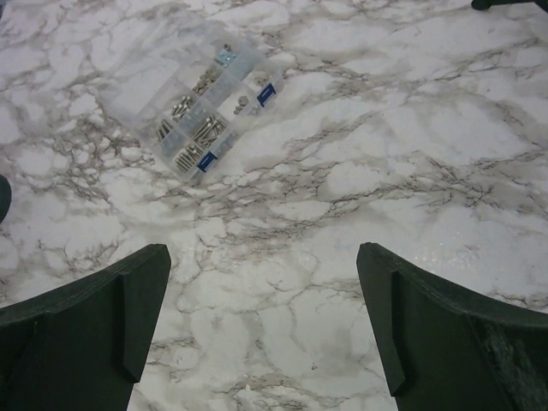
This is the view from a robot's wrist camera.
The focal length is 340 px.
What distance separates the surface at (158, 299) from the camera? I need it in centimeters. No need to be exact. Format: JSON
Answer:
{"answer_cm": 14}
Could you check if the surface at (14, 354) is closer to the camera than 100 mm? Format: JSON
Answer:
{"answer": true}
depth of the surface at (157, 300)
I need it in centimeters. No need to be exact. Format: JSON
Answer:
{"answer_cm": 13}
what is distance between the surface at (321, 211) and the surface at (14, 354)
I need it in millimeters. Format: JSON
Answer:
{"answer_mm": 375}
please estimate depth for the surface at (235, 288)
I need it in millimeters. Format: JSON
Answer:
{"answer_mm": 425}
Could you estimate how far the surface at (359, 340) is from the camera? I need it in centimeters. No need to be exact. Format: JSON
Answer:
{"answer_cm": 38}
